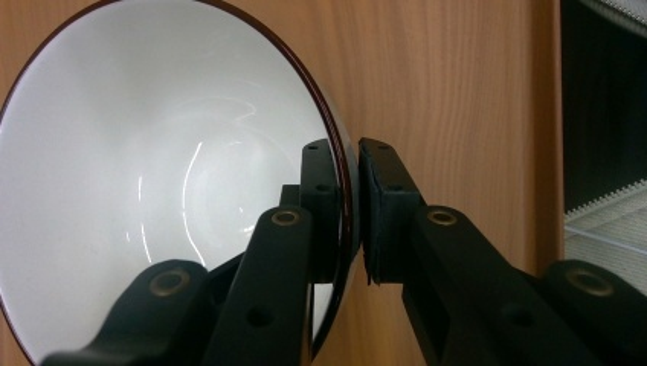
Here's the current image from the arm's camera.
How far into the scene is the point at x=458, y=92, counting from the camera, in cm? around 15.1 cm
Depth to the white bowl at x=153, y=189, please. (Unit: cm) around 15.1 cm
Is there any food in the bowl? No, there is no food in the bowl.
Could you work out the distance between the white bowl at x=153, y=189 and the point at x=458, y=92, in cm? around 14.7 cm
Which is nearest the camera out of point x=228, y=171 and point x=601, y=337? point x=601, y=337
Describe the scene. A black two-fingered gripper is positioned with its fingers on either side of the rim of a white bowl with a dark brown edge. The bowl is on a brown wood-grain surface. On the right, past the edge of that surface, there is a dark area and some pale, textured material.
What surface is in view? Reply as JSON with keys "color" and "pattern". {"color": "brown", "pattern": "wood grain"}
